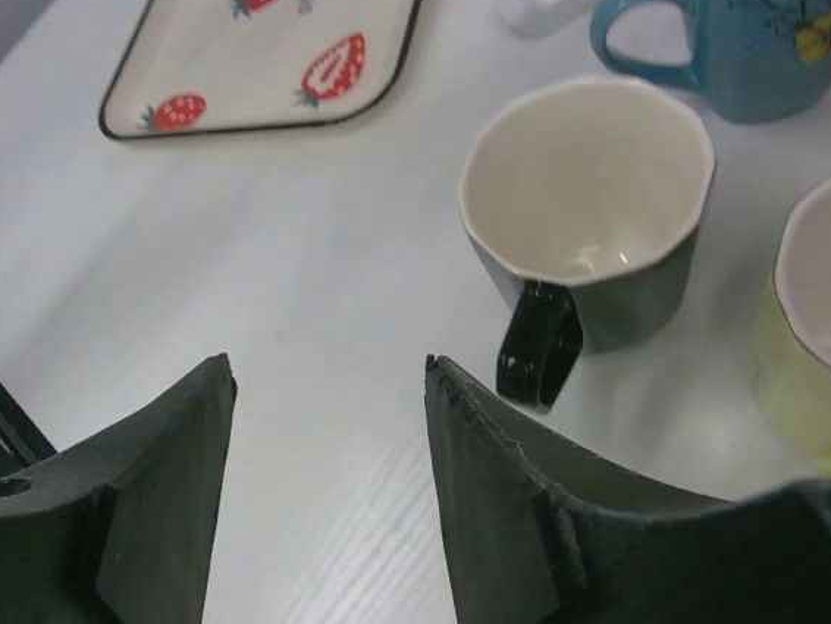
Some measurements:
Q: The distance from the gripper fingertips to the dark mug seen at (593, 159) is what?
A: about 7 in
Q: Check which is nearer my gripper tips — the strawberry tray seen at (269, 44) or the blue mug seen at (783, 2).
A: the blue mug
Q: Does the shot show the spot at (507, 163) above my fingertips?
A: yes
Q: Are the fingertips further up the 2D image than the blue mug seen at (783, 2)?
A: no
